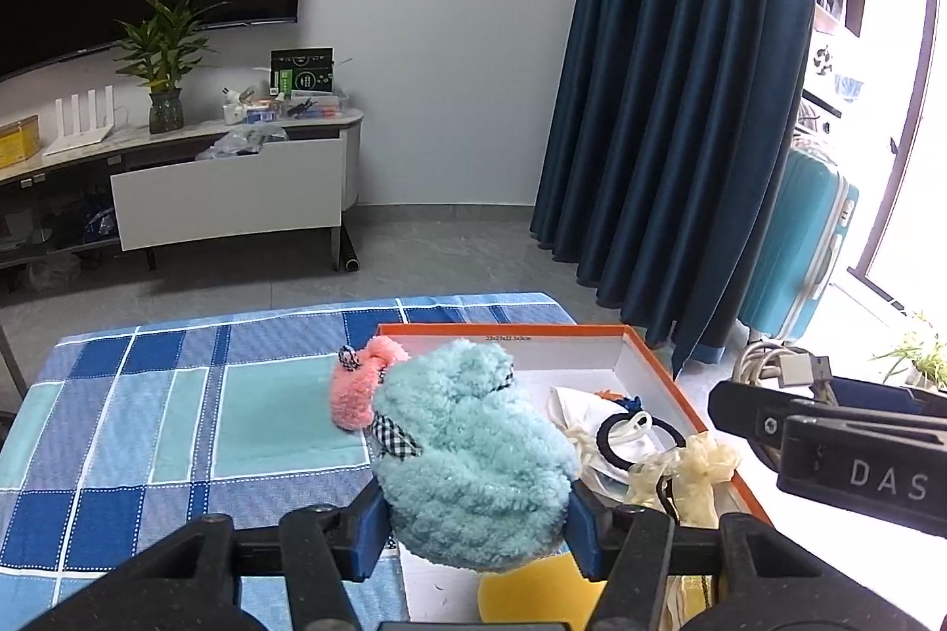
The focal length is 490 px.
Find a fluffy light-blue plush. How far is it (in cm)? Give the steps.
Position in the image: (472, 452)
Endpoints: (384, 493), (554, 427)
Size in pixels = √((554 − 384)² + (493 − 427)²) = 182 px
Actual size ≈ 4.8 cm
Distance = focal length × actual size / size in pixels = 490 × 4.8 / 182 = 12.9 cm
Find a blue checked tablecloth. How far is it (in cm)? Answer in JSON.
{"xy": [150, 425], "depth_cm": 31.4}
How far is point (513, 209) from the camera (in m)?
1.73
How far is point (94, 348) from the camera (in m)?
0.37
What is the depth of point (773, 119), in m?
0.74
